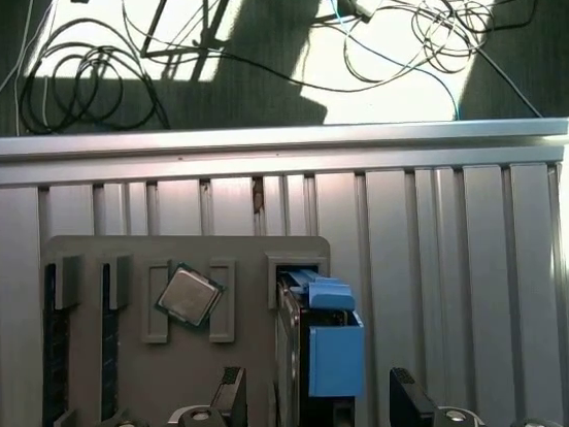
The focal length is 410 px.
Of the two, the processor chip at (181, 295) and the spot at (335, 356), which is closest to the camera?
the spot at (335, 356)
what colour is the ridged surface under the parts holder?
it's silvery grey.
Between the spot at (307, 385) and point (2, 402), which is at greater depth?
point (2, 402)
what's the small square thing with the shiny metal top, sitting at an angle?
it looks like a computer processor chip.
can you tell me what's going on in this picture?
a gripper is over a ridged metal surface with a grey holder carrying a chip and a part with a blue piece on it, and loose cables lie on the floor beyond.
